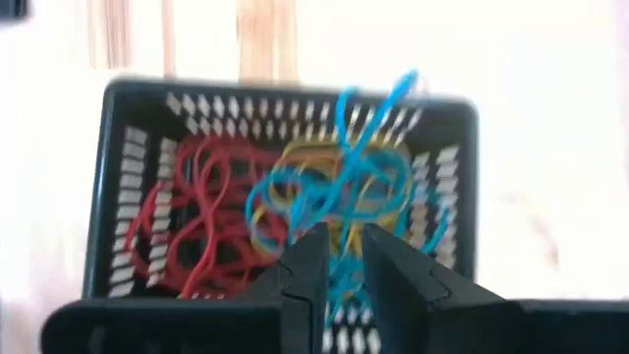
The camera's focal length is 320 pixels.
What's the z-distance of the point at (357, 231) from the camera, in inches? roughly 6.9 inches
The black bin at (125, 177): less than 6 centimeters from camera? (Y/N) N
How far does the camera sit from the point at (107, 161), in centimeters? roughly 13.1 centimeters
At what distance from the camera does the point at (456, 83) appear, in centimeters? roughly 19.0 centimeters
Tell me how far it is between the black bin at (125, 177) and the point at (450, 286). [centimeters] roughly 13.7 centimeters
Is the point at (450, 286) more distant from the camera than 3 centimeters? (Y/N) Y
